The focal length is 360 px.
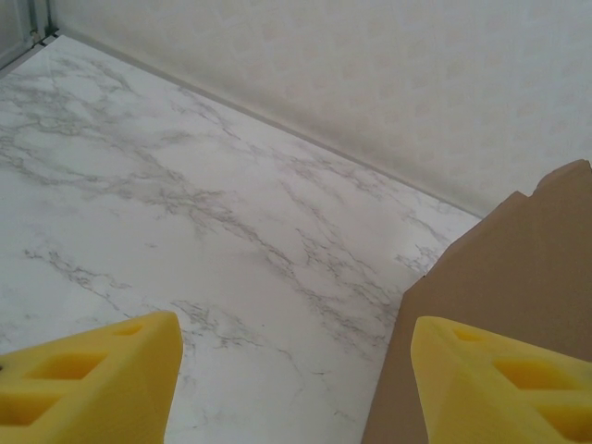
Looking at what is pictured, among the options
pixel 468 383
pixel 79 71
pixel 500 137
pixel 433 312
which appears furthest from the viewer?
pixel 500 137

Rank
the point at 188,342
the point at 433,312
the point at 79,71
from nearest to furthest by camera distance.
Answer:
the point at 188,342 → the point at 433,312 → the point at 79,71

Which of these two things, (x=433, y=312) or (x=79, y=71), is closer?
(x=433, y=312)

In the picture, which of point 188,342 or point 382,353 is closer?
point 188,342

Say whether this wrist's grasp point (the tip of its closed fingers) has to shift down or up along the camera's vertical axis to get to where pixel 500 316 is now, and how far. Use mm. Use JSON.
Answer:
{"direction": "down", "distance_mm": 43}

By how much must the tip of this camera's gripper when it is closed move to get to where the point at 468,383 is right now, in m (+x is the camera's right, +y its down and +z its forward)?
(0.031, 0.000, -0.029)

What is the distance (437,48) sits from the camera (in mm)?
483

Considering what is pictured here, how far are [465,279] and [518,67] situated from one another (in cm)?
33.1

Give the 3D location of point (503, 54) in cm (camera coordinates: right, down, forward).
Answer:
(27.7, -22.0, 47.4)

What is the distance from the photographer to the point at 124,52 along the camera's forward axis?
1.799ft

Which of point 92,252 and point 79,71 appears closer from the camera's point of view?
point 92,252

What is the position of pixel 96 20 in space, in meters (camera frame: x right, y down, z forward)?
(-0.295, -0.297, 0.532)

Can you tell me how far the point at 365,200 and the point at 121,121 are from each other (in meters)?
0.363

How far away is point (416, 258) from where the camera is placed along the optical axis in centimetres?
53.6

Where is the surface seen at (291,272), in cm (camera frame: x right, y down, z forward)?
(-0.4, 6.2, 43.4)

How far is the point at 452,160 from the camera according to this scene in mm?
618

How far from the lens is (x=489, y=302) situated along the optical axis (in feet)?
0.951

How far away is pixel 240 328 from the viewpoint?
0.369m

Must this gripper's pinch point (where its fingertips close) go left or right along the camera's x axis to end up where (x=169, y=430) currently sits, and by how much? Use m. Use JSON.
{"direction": "left", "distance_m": 0.104}

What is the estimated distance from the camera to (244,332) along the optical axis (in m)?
0.369

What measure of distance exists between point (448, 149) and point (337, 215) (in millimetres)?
240

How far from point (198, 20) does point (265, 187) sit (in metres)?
0.257

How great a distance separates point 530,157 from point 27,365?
2.272 feet

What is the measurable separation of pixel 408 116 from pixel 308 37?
195mm

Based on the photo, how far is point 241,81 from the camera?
0.571 metres

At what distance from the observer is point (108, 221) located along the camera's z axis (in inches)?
14.92

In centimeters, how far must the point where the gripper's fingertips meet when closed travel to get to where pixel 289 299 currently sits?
32.2
